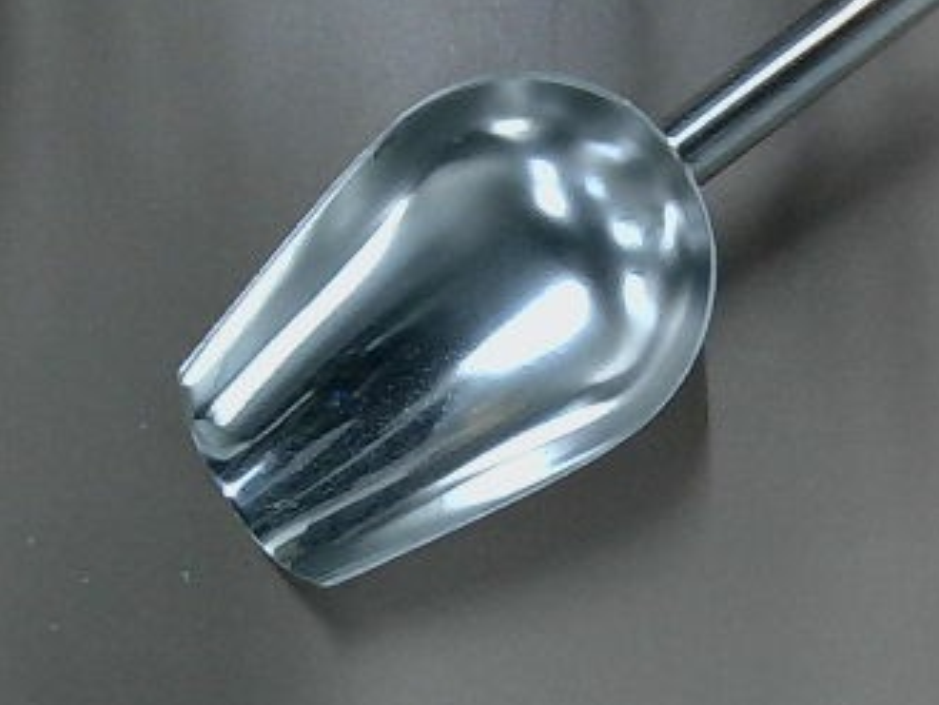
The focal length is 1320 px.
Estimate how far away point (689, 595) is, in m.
0.351
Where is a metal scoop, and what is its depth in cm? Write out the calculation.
Location: (475, 338)
Edge pixels: (544, 78), (695, 360)
Apparent span = sqrt((695 - 544)**2 + (360 - 78)**2) = 320 px
Physical span ~ 7.7 cm
Distance = focal length * physical span / apparent span = 1320 * 7.7 / 320 = 31.8 cm
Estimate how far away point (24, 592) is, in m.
0.356
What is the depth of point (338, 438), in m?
0.338
